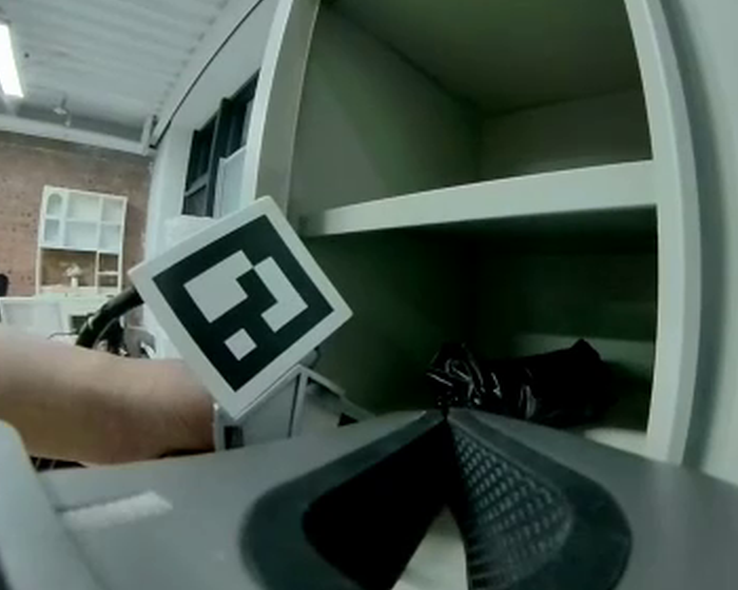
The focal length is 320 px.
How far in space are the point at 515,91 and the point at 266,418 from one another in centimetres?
49.3

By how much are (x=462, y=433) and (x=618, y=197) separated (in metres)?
0.114

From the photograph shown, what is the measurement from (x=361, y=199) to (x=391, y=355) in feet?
0.600

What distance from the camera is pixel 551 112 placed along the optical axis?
395mm

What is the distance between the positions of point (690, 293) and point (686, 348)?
0.047 ft

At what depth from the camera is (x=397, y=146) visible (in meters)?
0.358

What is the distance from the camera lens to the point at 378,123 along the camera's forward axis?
1.084 ft

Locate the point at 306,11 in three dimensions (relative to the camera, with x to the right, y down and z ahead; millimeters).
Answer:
(-69, -244, 223)

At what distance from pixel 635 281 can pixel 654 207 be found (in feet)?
1.108

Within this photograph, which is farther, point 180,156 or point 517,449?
point 180,156

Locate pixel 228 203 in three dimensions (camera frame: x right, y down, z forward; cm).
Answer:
(-117.1, -72.0, 254.8)

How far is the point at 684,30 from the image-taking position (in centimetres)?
4.4

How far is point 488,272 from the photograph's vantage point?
507 millimetres

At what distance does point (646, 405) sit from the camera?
0.285 meters

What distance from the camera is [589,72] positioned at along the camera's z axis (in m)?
0.288

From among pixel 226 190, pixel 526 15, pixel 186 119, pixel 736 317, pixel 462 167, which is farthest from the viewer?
pixel 186 119

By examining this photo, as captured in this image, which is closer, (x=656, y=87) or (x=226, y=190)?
(x=656, y=87)

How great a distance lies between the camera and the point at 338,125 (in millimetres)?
295

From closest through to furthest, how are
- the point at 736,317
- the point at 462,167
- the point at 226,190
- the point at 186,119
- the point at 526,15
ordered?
1. the point at 736,317
2. the point at 526,15
3. the point at 462,167
4. the point at 226,190
5. the point at 186,119

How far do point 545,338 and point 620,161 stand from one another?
0.293m

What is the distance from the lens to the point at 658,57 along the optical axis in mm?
50

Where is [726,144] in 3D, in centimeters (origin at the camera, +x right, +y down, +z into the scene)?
(8.9, -3.7, 4.3)

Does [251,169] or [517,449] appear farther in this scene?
[251,169]
